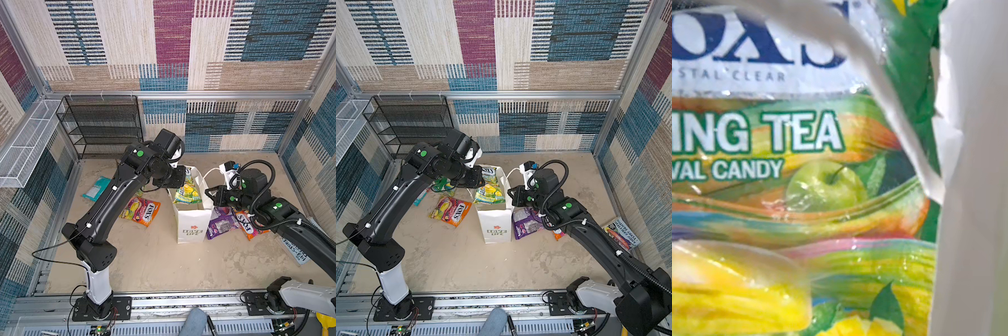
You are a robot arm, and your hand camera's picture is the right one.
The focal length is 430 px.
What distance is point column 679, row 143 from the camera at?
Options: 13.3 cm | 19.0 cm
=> 13.3 cm
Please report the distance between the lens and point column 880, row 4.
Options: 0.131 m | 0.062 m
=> 0.131 m
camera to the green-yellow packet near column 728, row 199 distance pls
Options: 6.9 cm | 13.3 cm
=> 13.3 cm
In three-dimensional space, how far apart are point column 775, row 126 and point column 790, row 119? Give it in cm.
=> 0.5 cm
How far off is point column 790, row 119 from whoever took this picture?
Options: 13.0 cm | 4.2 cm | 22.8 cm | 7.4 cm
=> 13.0 cm
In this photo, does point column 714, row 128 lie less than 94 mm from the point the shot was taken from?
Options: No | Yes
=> No
